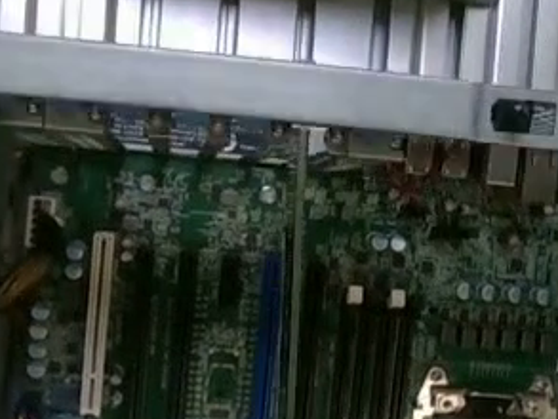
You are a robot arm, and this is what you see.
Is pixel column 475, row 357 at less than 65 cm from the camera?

Yep.

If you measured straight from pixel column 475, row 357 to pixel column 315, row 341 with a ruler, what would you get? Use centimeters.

8.2 cm.

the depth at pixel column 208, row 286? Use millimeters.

361 mm.

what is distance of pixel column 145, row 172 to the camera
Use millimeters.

357 mm.

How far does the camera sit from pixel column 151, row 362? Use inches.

14.0 in.

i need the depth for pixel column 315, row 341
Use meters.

0.368 m.

